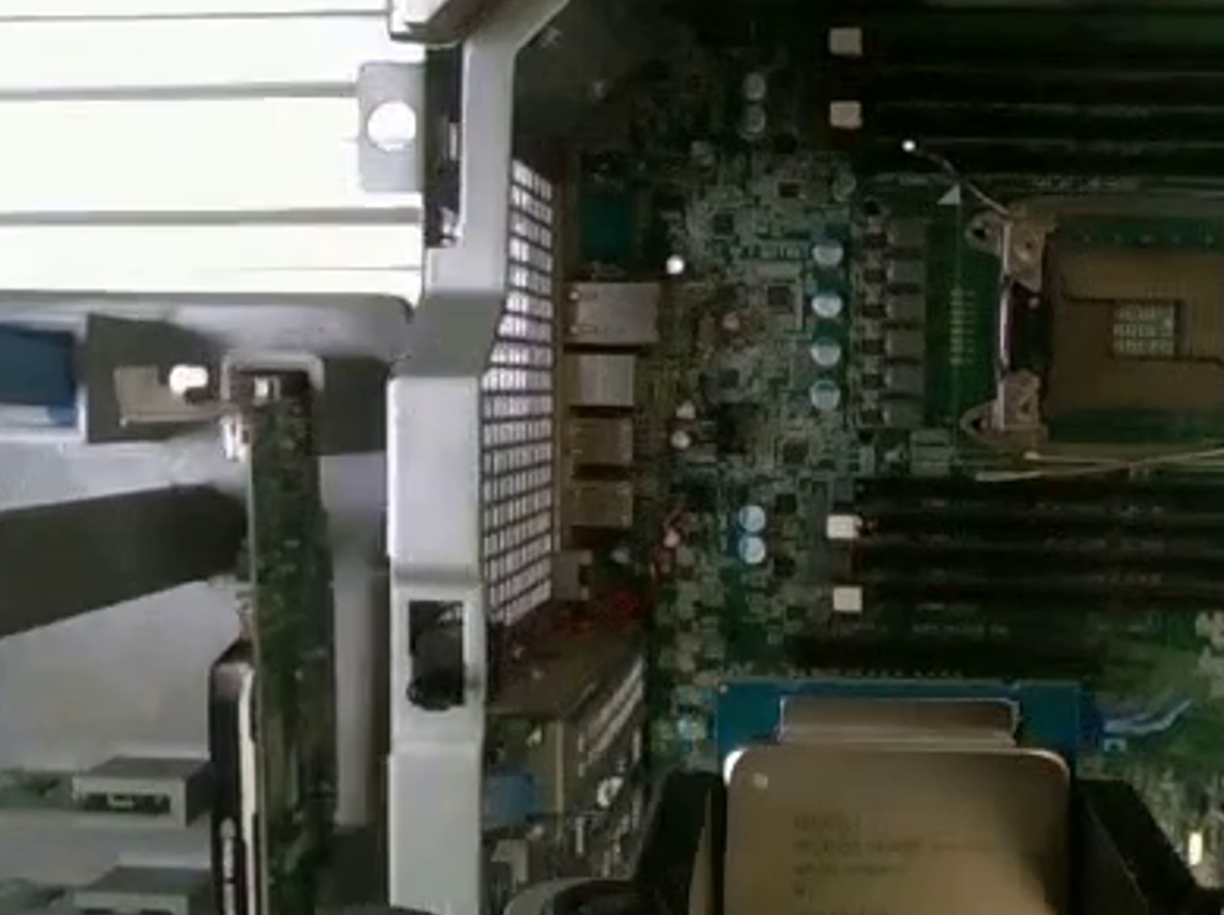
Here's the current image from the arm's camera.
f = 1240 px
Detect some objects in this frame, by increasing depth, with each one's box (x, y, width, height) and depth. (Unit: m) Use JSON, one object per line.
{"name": "blue plastic part", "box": [481, 770, 57, 60], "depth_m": 0.238}
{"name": "black RAM slot", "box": [787, 629, 314, 53], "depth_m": 0.369}

